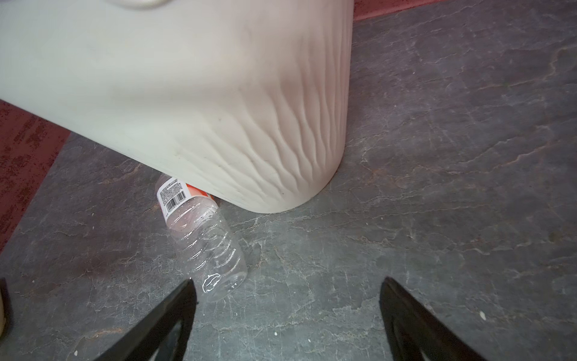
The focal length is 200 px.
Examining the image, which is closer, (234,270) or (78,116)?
(78,116)

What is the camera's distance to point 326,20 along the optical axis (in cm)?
10.4

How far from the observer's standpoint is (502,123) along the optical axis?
0.243m

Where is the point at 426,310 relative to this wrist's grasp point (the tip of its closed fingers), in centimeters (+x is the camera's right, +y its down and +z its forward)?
(5.1, -0.6, -2.4)

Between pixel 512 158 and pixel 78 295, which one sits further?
pixel 78 295

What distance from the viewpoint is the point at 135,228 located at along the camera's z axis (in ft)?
1.149

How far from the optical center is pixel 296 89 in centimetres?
11.7

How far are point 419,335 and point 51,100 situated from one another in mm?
156

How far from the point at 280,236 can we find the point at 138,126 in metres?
0.210

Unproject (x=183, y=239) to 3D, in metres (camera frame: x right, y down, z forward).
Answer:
(-0.120, 0.071, 0.240)

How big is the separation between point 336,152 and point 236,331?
0.232 metres

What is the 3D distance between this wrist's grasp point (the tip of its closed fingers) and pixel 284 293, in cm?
16.9

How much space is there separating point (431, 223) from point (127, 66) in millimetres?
281

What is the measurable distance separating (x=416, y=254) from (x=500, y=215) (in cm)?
9.2

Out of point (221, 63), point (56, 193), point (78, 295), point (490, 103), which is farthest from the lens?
point (56, 193)

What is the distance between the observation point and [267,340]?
0.752 feet

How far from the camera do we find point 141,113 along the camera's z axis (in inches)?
3.51

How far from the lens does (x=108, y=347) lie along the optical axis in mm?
281

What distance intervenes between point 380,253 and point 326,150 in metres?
0.127

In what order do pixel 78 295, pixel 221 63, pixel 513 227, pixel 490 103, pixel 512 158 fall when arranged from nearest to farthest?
pixel 221 63, pixel 513 227, pixel 512 158, pixel 490 103, pixel 78 295

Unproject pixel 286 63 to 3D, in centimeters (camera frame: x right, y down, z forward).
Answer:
(0.1, -5.2, 10.1)

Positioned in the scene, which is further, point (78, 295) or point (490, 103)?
point (78, 295)

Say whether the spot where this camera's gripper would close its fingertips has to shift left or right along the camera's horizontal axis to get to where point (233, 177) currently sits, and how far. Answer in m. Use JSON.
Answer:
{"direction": "left", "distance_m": 0.040}

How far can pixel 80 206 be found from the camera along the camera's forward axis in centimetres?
41.6

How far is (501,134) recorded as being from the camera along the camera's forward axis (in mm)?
239

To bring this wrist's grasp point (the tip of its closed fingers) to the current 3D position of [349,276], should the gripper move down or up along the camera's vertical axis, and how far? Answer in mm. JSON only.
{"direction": "down", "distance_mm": 56}

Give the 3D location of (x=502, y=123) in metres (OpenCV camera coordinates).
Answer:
(0.262, -0.058, 0.243)
